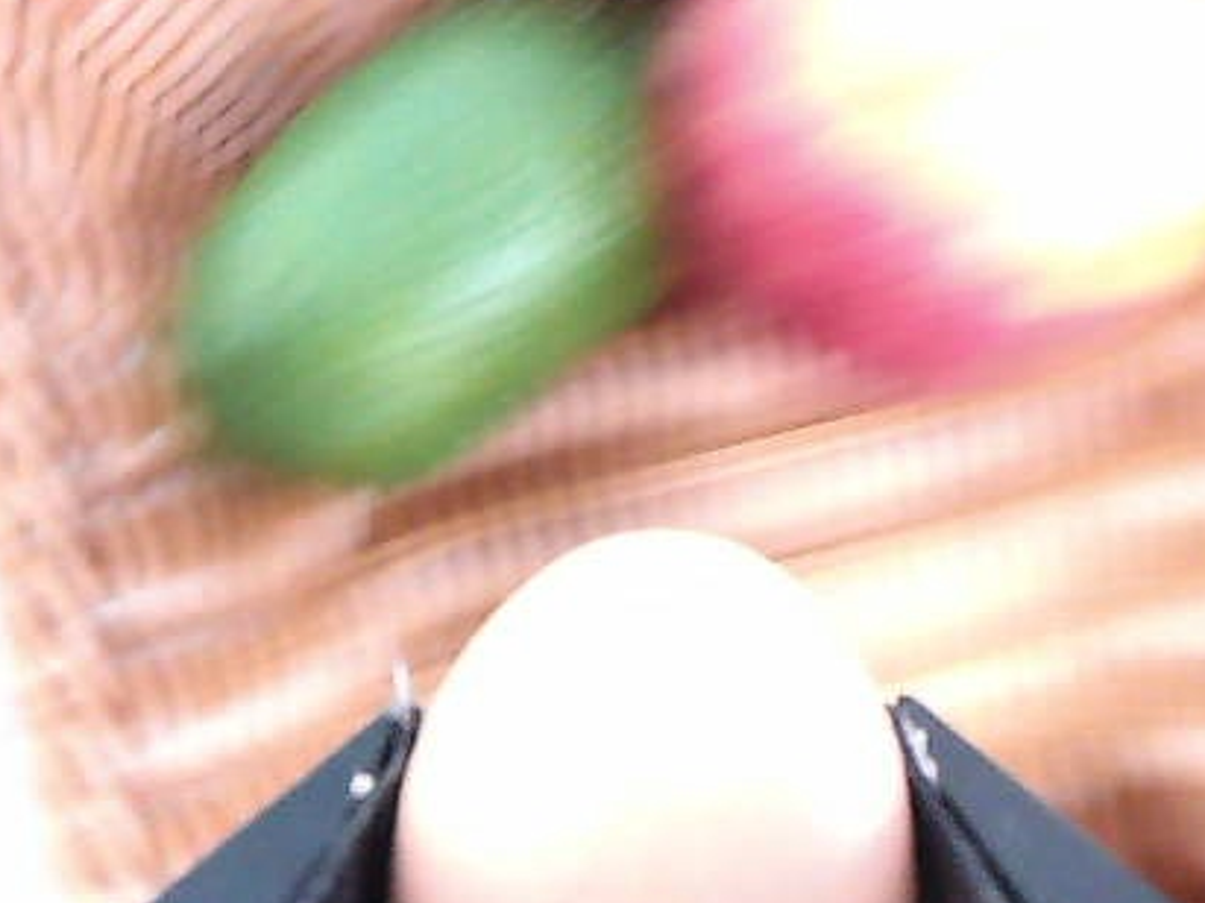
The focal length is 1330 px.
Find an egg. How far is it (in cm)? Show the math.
Location: (655, 866)
Edges: (397, 829), (910, 829)
Size in pixels = 910 − 397 = 513 px
True size ≈ 4.0 cm
Depth = focal length × true size ÷ size in pixels = 1330 × 4.0 ÷ 513 = 10.4 cm
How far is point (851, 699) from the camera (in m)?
0.104
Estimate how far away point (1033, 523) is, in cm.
22.6
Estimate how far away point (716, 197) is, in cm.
16.6
